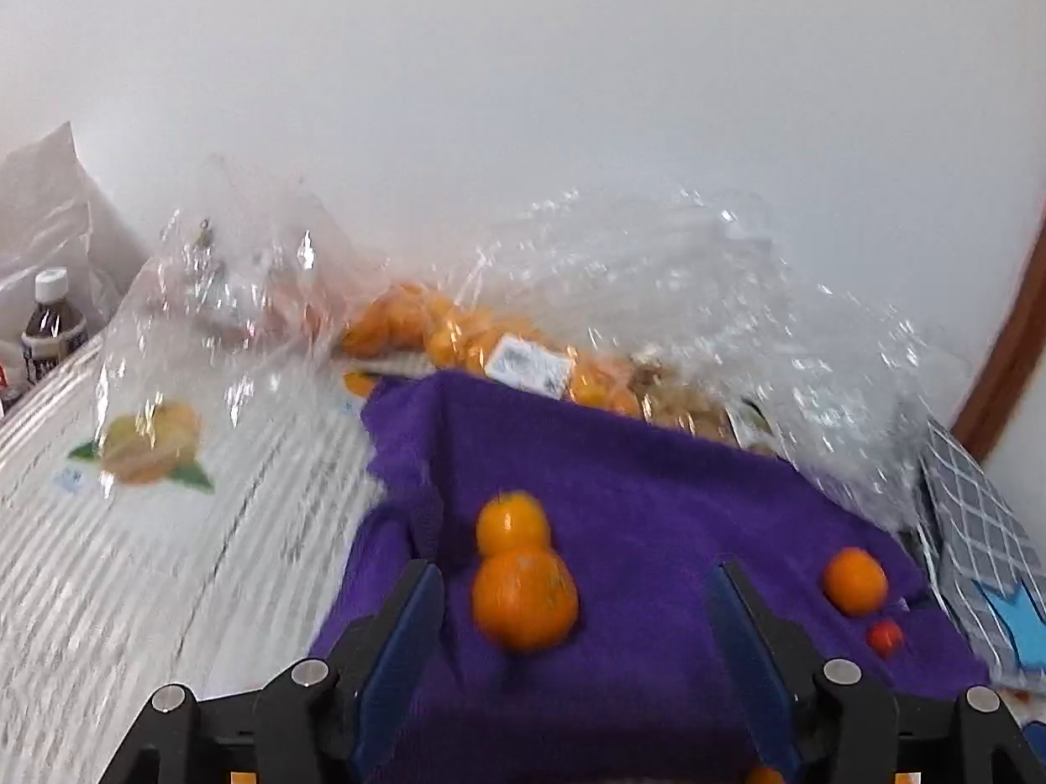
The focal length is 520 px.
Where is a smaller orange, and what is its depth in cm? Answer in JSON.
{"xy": [511, 521], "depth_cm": 21.2}
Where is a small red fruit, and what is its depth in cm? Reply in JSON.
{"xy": [884, 635], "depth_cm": 25.1}
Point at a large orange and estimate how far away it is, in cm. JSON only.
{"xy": [524, 598], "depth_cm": 18.0}
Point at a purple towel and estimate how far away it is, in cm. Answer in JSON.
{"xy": [668, 491], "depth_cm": 33.4}
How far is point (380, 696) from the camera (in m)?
0.071
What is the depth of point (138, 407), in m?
0.182
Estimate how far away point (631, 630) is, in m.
0.220
